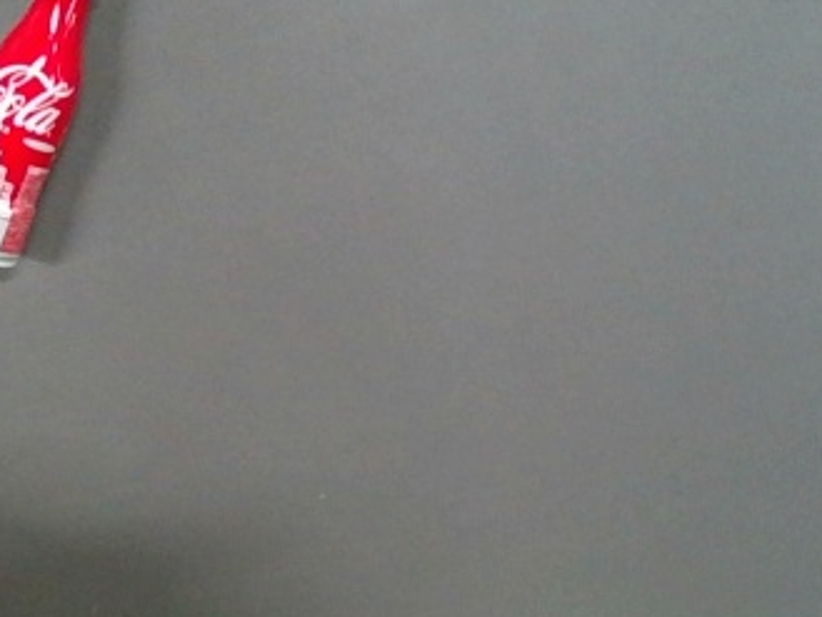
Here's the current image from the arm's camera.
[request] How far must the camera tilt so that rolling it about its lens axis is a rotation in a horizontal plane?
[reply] 12°.
